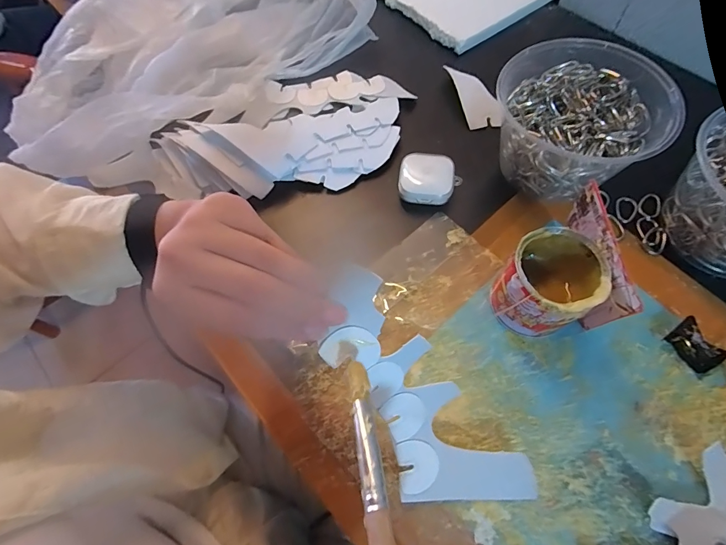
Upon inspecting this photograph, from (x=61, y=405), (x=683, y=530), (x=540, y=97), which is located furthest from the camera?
(x=540, y=97)

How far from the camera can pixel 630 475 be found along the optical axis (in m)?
0.274

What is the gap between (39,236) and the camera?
264 millimetres

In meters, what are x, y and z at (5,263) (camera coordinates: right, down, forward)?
(-0.251, -0.006, 0.269)

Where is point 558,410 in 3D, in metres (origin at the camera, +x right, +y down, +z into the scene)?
(0.151, 0.106, 0.295)

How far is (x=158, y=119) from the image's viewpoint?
14.98 inches

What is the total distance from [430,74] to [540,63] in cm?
14.8

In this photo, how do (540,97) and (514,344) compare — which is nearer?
(514,344)

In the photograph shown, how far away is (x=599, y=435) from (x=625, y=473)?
2.7cm

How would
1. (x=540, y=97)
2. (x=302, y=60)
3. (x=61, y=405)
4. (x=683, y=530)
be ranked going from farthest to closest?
(x=302, y=60), (x=540, y=97), (x=61, y=405), (x=683, y=530)

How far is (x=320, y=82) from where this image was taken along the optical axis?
0.468 meters

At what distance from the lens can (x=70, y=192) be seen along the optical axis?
11.24 inches

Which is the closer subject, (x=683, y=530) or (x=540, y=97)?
(x=683, y=530)

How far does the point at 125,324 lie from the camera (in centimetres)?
122.6

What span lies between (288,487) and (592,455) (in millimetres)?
297

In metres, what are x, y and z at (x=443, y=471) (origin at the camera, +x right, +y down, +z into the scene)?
(0.056, 0.137, 0.266)

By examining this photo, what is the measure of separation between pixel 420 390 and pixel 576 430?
0.131 metres

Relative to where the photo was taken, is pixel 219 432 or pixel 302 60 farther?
pixel 302 60

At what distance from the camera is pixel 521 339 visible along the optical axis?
0.320 metres

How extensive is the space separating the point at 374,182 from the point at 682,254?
0.968ft

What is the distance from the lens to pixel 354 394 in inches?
7.37

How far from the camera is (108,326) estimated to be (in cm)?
121.2

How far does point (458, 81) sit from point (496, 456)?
0.402 meters
